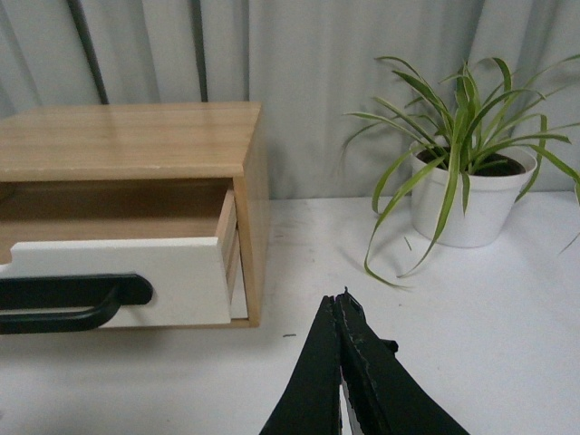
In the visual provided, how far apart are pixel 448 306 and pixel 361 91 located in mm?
368

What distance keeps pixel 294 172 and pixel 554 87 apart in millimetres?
454

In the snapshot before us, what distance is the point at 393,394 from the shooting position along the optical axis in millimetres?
65

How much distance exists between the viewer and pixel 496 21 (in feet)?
1.743

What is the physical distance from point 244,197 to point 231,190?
13 millimetres

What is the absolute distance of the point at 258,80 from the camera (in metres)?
0.581

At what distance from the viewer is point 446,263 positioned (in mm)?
547

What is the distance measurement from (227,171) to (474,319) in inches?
13.96

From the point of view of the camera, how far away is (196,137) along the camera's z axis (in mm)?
402

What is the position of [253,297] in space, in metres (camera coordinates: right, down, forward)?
(-0.042, 0.087, 0.412)

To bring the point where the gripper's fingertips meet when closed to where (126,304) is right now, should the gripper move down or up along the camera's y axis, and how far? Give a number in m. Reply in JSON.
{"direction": "down", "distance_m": 0.038}

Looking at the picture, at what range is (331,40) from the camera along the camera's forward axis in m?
0.560

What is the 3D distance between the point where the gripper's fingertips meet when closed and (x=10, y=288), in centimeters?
25.7

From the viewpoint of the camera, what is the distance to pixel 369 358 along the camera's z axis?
74mm

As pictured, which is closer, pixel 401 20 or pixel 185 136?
pixel 185 136

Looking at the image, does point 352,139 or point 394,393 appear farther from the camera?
point 352,139

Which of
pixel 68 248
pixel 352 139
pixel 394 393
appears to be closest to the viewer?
pixel 394 393

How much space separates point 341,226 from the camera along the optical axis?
25.32 inches

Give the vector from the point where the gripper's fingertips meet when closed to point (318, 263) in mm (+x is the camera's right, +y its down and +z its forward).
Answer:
(35, 41, 455)

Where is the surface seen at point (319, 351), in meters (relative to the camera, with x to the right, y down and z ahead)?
(0.006, 0.027, 0.076)

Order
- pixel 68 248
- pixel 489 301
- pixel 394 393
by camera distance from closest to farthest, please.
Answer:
pixel 394 393
pixel 68 248
pixel 489 301

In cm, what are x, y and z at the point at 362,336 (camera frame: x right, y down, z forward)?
(1.6, 2.6, 8.0)

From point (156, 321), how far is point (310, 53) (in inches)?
18.49

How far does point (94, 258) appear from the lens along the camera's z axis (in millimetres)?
247

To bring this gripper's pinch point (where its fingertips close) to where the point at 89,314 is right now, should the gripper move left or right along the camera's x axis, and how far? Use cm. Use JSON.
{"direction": "left", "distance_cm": 13.9}

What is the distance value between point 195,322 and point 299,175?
0.460 meters

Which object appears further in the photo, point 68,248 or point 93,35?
point 93,35
